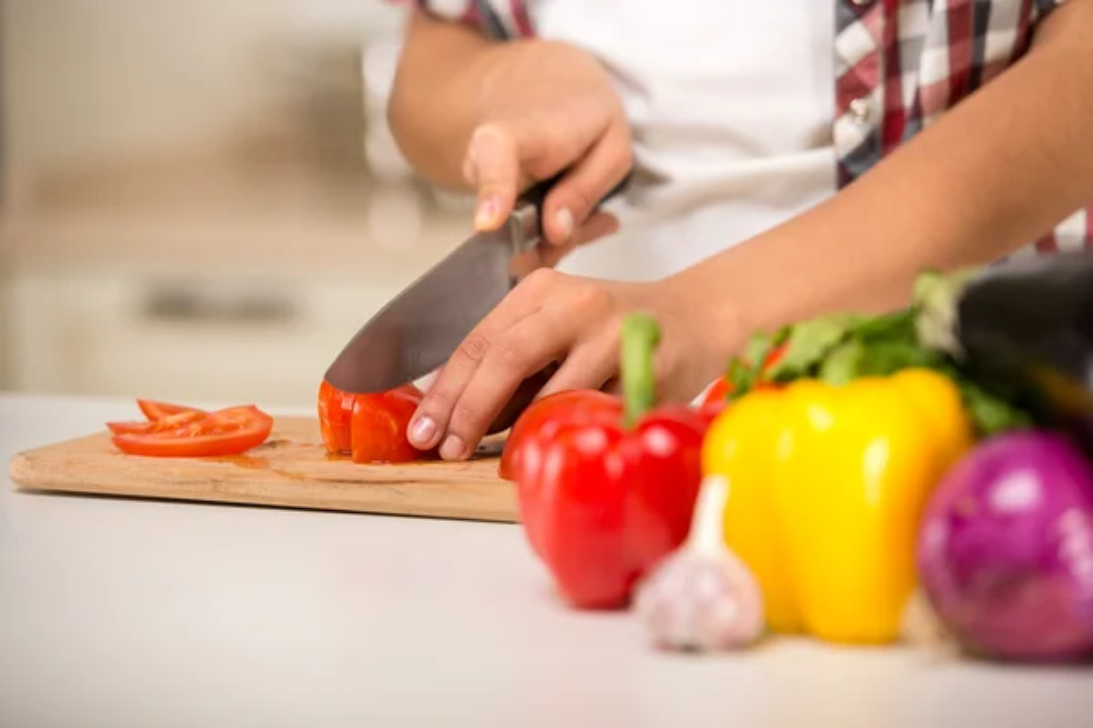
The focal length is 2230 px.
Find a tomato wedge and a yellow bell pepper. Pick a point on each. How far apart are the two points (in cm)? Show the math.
Tomato wedge: at (192, 432), depth ≈ 108.9 cm
Yellow bell pepper: at (837, 494), depth ≈ 73.8 cm
Difference in the image plane ≈ 27.0 cm
Depth difference = 108.9 − 73.8 = 35.1 cm
Distance = √(difference in the image plane² + depth difference²) = √(27.0² + 35.1²) = 44.3 cm
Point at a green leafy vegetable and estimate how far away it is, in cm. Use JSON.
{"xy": [877, 353], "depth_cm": 76.6}
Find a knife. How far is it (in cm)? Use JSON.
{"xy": [445, 303], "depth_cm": 111.6}
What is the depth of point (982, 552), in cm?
68.7
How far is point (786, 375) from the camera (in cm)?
77.0
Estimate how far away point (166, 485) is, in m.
1.02
